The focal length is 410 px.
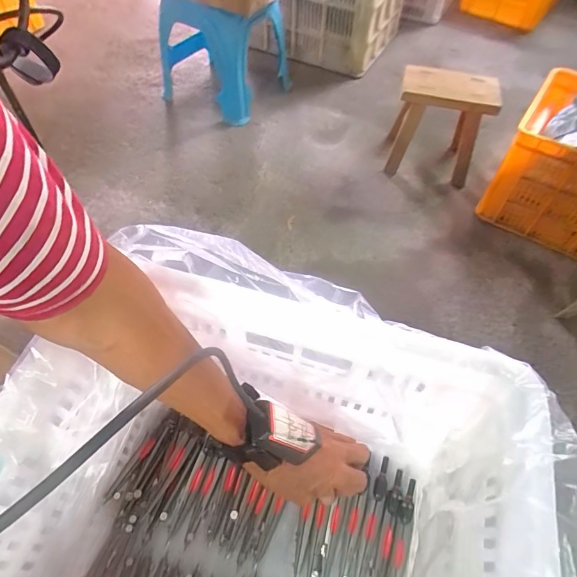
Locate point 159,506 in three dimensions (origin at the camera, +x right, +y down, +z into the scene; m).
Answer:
(-0.131, 0.221, 0.413)

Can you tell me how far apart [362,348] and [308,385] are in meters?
0.10

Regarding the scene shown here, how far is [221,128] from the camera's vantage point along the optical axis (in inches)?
49.57

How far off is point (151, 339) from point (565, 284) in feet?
3.13

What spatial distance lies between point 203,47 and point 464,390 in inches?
57.89

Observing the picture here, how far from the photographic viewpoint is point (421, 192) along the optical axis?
42.61 inches

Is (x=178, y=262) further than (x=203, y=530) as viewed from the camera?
No

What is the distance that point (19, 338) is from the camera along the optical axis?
0.45 metres

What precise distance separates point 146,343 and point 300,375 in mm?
152

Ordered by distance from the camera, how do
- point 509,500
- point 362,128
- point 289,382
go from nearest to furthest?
1. point 509,500
2. point 289,382
3. point 362,128

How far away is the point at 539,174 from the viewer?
35.03 inches

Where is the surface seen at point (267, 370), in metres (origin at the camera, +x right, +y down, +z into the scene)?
(-0.019, 0.076, 0.380)

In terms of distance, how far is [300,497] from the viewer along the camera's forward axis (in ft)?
1.21

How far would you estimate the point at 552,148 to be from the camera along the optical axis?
83.4 centimetres

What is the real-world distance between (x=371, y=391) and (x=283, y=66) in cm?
122.7

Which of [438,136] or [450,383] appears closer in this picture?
[450,383]

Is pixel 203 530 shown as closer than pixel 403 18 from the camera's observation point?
Yes

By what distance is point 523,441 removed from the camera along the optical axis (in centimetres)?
25.4

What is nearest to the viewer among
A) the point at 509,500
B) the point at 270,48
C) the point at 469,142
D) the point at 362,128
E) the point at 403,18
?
the point at 509,500

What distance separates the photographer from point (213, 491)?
1.388 feet

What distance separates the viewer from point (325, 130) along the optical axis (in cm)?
126.1

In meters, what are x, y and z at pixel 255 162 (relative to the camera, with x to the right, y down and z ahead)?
(-0.094, -0.360, 1.159)

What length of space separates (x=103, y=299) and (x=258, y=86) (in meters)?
1.36
